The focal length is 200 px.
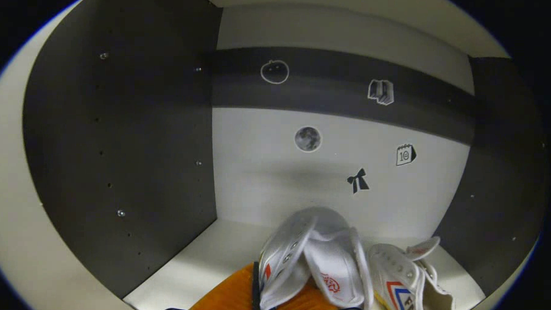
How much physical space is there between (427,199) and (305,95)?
0.338 meters

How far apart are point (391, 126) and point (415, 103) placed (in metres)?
0.083

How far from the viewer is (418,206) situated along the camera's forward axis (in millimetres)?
312

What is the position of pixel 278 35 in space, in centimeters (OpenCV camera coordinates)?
(0.7, -24.2, 28.3)

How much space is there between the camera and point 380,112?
0.292 meters

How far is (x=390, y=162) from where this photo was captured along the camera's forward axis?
30.3cm

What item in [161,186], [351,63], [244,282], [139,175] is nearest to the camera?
[244,282]

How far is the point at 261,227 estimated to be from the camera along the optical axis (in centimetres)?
34.2

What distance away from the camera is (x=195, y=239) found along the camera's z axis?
26.4cm

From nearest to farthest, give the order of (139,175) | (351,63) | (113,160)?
(113,160), (139,175), (351,63)

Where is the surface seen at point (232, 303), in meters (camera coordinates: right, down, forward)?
(-0.022, 0.085, 0.070)

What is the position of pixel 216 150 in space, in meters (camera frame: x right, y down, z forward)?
(-0.104, -0.010, 0.332)

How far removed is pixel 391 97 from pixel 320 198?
24.7 centimetres

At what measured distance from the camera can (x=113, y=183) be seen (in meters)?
0.116

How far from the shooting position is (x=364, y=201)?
325 millimetres

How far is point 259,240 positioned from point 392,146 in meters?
0.293

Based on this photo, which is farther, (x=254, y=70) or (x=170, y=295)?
(x=254, y=70)

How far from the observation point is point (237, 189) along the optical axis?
0.348 meters

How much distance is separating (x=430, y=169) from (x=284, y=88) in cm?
32.1

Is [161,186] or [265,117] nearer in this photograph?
[161,186]

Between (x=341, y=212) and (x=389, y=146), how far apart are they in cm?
16.4

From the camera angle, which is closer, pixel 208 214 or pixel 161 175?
pixel 161 175

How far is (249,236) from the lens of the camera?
30.3 centimetres
